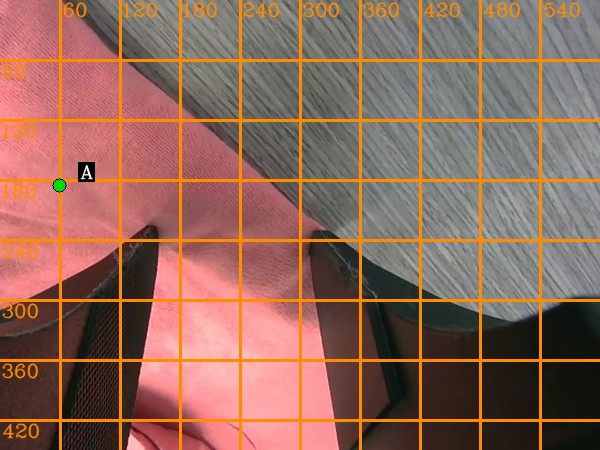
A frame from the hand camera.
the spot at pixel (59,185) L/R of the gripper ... Left.
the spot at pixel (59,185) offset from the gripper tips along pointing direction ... 10 mm.
